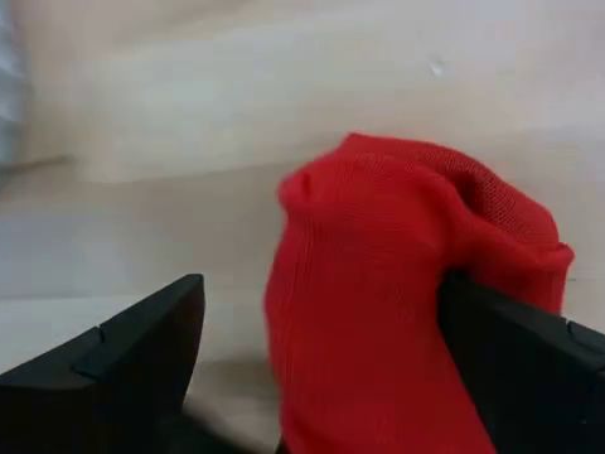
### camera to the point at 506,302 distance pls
8.7 cm

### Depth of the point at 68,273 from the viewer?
16.4 cm

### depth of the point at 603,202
11.9 cm

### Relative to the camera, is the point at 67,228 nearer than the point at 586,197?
Nope

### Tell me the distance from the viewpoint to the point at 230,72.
13.2 cm

